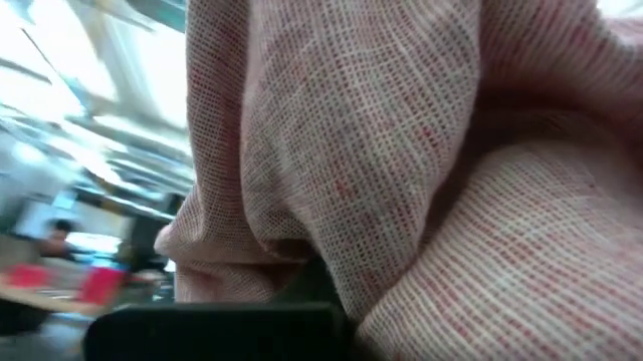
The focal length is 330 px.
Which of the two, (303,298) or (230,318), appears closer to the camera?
(230,318)

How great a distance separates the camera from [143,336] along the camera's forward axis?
0.04 meters

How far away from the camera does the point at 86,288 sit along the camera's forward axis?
7.401ft

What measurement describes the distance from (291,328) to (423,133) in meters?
0.05

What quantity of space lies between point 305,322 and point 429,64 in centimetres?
5.4

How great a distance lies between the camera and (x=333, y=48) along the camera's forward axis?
0.217ft

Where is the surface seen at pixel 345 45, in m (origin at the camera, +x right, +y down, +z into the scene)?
(0.004, -0.028, 0.066)

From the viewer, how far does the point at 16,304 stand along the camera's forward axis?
7.095 feet

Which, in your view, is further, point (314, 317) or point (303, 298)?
point (303, 298)

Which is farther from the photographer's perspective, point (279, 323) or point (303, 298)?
point (303, 298)

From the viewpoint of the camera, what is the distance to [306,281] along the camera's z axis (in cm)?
6.5

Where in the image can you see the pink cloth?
(403, 171)

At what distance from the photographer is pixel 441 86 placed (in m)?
0.06

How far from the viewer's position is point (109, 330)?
0.04 meters

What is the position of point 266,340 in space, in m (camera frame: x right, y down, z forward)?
(-0.006, 0.017, 0.035)

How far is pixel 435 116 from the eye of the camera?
0.07 m

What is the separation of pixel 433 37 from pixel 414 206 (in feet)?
0.11
